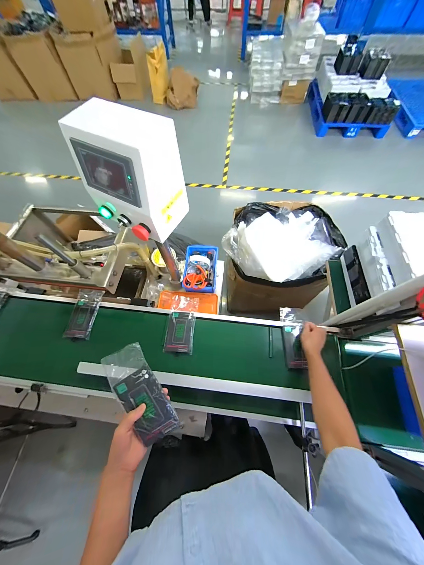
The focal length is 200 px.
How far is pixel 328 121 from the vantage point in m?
2.08

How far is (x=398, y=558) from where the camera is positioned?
196mm

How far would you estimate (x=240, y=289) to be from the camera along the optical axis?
1284 mm

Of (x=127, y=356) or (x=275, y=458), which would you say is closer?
(x=127, y=356)

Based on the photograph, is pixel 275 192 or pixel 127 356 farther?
pixel 275 192

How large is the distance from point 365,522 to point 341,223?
236.2 cm

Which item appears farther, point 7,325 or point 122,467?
point 7,325

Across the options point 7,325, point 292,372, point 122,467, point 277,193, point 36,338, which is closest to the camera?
point 122,467

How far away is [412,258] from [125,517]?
0.86 meters

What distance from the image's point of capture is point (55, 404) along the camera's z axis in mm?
660

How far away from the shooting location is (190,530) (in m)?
0.26

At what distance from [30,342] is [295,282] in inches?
57.29

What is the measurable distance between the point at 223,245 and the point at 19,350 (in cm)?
122.6

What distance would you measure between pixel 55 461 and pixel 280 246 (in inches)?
67.13

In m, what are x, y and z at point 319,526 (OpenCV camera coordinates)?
(0.126, 0.288, 0.236)

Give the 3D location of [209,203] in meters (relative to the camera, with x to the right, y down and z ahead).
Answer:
(-0.021, -0.756, 1.923)

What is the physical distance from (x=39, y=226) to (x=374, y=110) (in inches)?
113.80

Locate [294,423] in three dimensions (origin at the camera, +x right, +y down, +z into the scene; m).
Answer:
(0.232, 0.394, 0.558)

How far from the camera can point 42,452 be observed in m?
1.09

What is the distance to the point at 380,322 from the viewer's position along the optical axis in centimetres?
57.9

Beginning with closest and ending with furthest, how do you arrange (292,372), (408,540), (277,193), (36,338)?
1. (408,540)
2. (292,372)
3. (36,338)
4. (277,193)

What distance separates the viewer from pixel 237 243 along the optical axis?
105.5 cm

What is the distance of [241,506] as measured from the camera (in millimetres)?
281
